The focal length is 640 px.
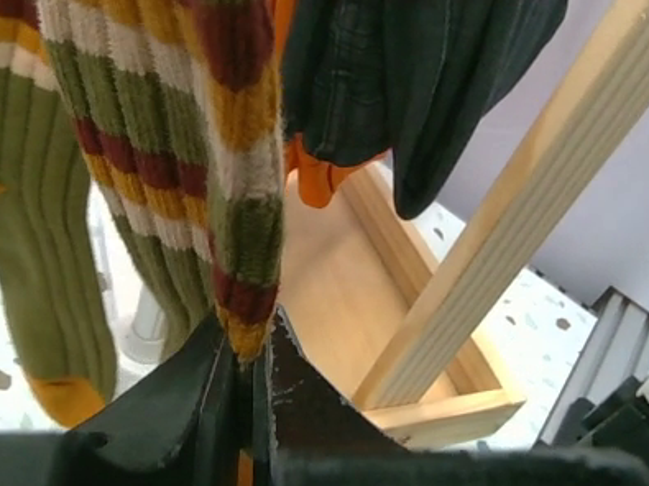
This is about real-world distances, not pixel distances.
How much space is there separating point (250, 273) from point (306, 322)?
17.55 inches

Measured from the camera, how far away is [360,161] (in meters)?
0.410

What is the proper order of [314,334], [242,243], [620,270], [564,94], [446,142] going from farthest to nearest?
[620,270], [314,334], [446,142], [564,94], [242,243]

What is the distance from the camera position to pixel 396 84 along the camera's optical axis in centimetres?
35.7

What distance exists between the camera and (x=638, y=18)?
0.257 metres

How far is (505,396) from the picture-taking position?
0.495m

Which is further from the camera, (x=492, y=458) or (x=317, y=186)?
(x=317, y=186)

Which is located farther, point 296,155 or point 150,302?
point 296,155

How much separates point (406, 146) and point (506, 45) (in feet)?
0.261

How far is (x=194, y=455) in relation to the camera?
7.2 cm

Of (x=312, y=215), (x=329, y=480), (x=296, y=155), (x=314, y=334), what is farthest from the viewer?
(x=312, y=215)

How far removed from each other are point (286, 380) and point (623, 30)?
23.4cm

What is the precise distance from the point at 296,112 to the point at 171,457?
1.107 feet

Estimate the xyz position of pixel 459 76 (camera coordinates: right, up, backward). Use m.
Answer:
(0.073, 0.091, -0.348)

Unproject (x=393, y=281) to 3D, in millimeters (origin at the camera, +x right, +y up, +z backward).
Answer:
(64, -36, -613)

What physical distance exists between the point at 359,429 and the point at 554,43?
2.186 ft

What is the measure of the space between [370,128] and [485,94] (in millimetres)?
70

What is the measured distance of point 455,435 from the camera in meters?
0.501

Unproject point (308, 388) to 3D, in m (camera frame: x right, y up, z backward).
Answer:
(-0.003, -0.021, -0.095)

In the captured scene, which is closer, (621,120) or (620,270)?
(621,120)

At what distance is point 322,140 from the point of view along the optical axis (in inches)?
15.56

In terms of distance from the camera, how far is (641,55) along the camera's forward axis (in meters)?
0.272

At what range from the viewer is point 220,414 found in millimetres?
91
